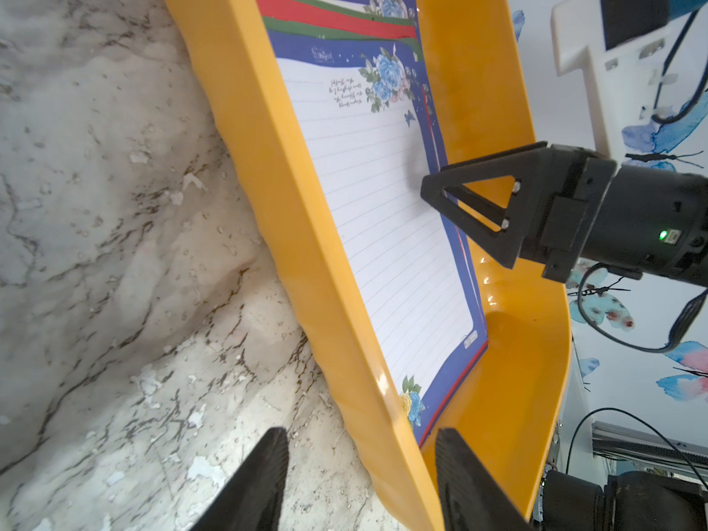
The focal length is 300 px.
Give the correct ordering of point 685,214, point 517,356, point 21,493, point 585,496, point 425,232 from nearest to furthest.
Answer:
point 21,493
point 685,214
point 425,232
point 517,356
point 585,496

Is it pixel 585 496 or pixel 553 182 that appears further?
pixel 585 496

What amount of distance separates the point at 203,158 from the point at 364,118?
3.98 inches

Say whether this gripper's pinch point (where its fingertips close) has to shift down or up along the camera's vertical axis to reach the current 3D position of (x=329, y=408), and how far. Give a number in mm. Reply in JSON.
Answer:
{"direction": "down", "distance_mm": 27}

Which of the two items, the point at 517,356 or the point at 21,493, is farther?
the point at 517,356

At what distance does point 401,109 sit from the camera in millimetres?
217

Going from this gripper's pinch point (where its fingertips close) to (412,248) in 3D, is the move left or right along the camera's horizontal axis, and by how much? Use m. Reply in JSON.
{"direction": "right", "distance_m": 0.041}

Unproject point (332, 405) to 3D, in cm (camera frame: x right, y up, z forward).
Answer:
(-1.2, -7.8, 17.6)

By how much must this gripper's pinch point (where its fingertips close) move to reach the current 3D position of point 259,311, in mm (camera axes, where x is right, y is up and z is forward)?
(-49, 30, 55)

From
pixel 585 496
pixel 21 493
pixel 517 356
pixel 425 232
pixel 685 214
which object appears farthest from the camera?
pixel 585 496

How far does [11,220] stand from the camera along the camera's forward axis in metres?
0.10

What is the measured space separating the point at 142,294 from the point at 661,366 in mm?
719

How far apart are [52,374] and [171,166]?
8.2 cm

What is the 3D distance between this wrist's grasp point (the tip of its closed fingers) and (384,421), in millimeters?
23

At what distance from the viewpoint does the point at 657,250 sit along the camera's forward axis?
148mm

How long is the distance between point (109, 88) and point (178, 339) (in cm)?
9.5

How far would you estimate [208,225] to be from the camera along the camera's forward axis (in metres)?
0.14

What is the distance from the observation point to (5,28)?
99mm

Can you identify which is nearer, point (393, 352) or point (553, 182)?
point (553, 182)

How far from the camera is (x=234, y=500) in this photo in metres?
0.06

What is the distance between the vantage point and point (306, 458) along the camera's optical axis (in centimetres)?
16.0

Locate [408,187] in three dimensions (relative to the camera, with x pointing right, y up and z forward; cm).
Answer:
(4.0, 5.3, 21.8)

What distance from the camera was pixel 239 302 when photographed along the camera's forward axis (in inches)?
5.62

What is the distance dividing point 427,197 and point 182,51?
0.488 ft

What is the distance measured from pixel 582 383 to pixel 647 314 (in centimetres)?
17.7

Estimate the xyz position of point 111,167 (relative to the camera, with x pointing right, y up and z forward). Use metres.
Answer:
(-0.091, 0.035, 0.114)

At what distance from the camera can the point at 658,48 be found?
5.30 inches
